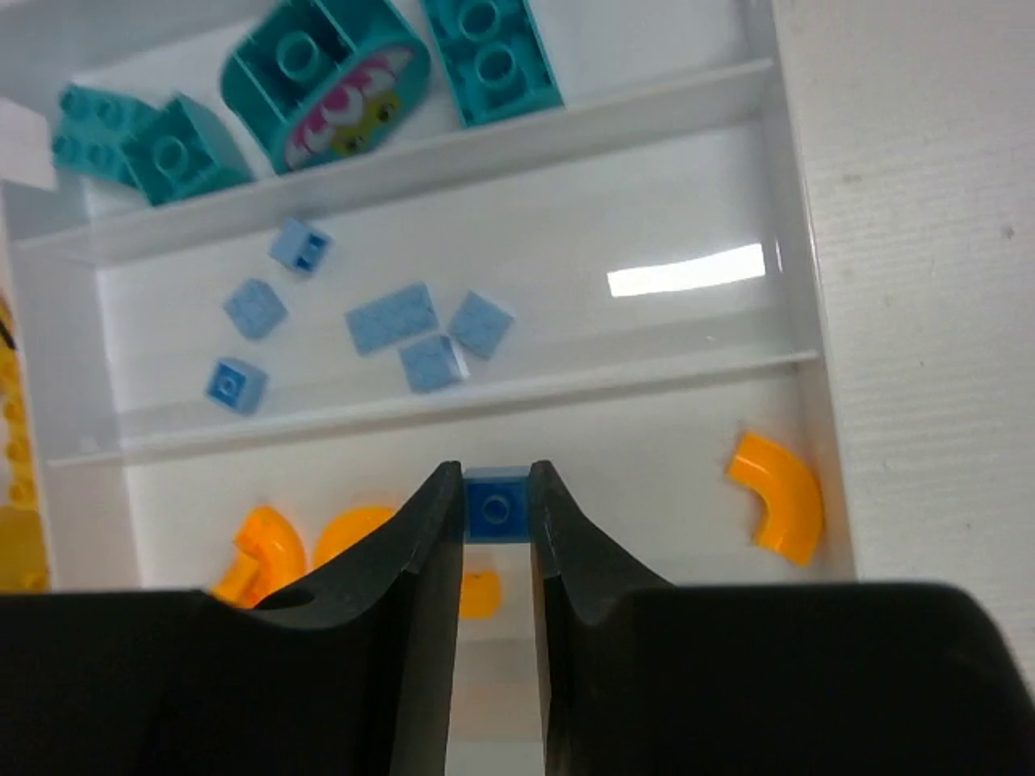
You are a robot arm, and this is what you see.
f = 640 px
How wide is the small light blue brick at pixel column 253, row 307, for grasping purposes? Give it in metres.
0.019 metres
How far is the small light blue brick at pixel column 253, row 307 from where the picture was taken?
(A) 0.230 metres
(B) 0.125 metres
(A) 0.230 metres
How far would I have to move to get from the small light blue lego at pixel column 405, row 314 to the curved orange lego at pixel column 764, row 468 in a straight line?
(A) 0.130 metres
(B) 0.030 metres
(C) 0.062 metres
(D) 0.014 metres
(A) 0.130 metres
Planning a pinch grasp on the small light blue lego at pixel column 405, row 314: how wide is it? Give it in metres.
0.016 metres
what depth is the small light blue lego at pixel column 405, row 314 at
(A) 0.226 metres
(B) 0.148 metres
(A) 0.226 metres
